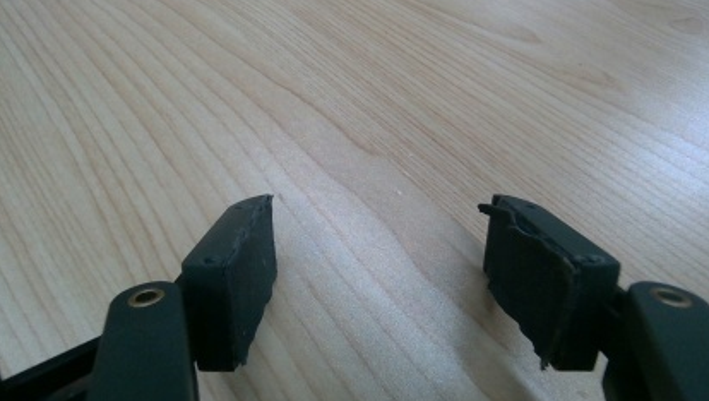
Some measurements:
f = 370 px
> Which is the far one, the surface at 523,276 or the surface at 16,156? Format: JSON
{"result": "surface at 16,156"}
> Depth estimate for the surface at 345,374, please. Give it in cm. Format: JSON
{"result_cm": 9.3}
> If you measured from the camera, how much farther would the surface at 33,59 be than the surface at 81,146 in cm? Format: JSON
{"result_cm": 2.3}
